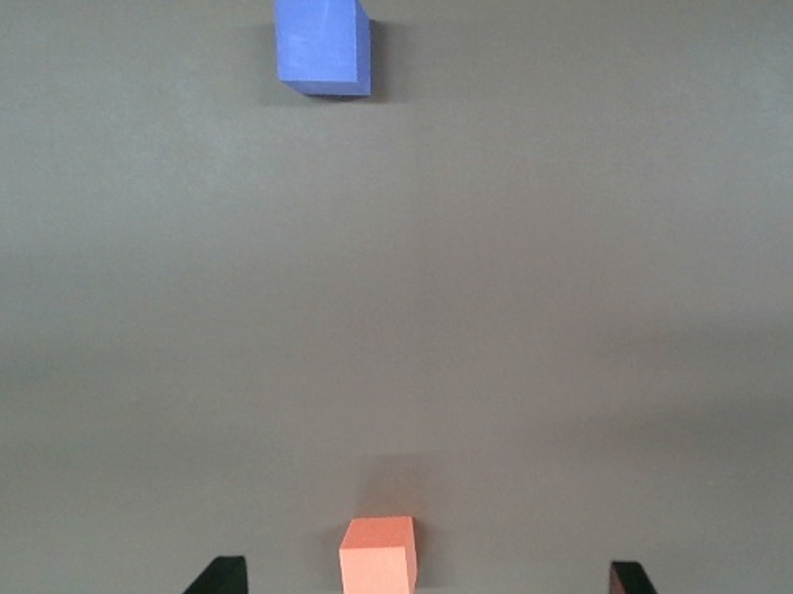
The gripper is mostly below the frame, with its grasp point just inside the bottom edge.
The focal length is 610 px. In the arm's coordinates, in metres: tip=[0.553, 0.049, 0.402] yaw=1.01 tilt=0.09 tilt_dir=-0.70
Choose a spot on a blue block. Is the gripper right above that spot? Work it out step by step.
Blue block: pixel (323, 29)
Going straight down, the gripper lands at: (463, 323)
Offset right in the image ≈ -0.100 m
Offset up in the image ≈ 0.233 m
Image right, in the arm's axes = (cos(yaw), sin(yaw)) = (cos(1.01), sin(1.01)) = (0.532, 0.847)
Image up, in the arm's axes = (-sin(yaw), cos(yaw)) = (-0.847, 0.532)
Move = offset right × image right + offset up × image up = -0.100 × (0.532, 0.847) + 0.233 × (-0.847, 0.532) = (-0.251, 0.039) m
Target = tip + move = (0.553, 0.049) + (-0.251, 0.039) = (0.302, 0.088) m
Distance to move = √((-0.251)² + 0.039²) = 0.254 m
Lined up (within 0.02 m)? 0.254 ≥ 0.02, so no
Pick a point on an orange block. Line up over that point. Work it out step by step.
Orange block: pixel (377, 548)
Going straight down, the gripper lands at: (463, 323)
Offset right in the image ≈ -0.080 m
Offset up in the image ≈ -0.196 m
Image right, in the arm's axes = (cos(yaw), sin(yaw)) = (cos(1.01), sin(1.01)) = (0.532, 0.847)
Image up, in the arm's axes = (-sin(yaw), cos(yaw)) = (-0.847, 0.532)
Move = offset right × image right + offset up × image up = -0.080 × (0.532, 0.847) + (-0.196) × (-0.847, 0.532) = (0.123, -0.172) m
Target = tip + move = (0.553, 0.049) + (0.123, -0.172) = (0.676, -0.123) m
Distance to move = √(0.123² + (-0.172)²) = 0.211 m
Lined up before the move (within 0.02 m)? 0.211 ≥ 0.02, so no
